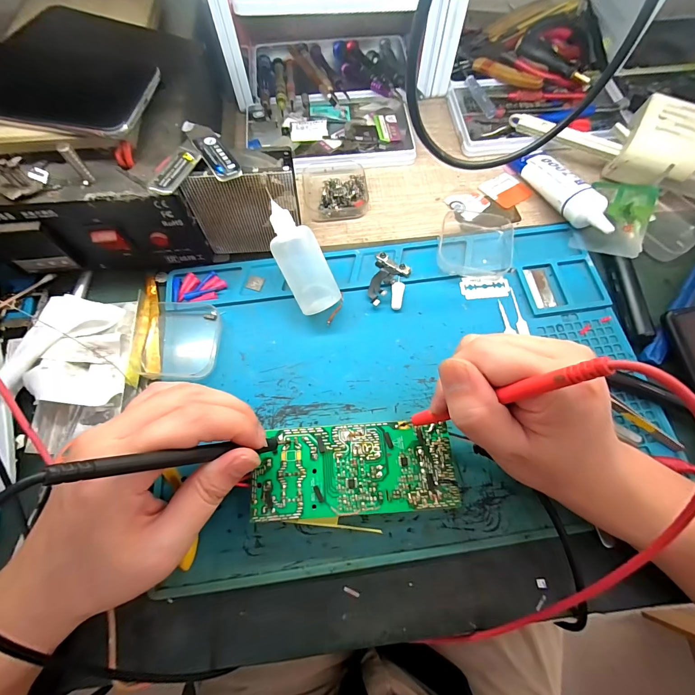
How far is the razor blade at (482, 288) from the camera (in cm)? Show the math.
Edges: (460, 289), (509, 286)
Real size ≈ 4.4 cm
Size in pixels = sqrt((509 - 460)^2 + (289 - 286)^2) = 49 px
Focal length ≈ 340 px
Distance = focal length * real size / size in pixels = 340 * 4.4 / 49 = 30.5 cm
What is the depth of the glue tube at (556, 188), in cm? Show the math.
Edges: (529, 155), (611, 233)
Real size ≈ 10.7 cm
Size in pixels = sqrt((611 - 529)^2 + (233 - 155)^2) = 113 px
Distance = focal length * real size / size in pixels = 340 * 10.7 / 113 = 32.2 cm
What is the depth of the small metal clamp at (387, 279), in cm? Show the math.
Edges: (386, 253), (374, 306)
Real size ≈ 4.8 cm
Size in pixels = sqrt((386 - 374)^2 + (306 - 253)^2) = 54 px
Distance = focal length * real size / size in pixels = 340 * 4.8 / 54 = 30.2 cm
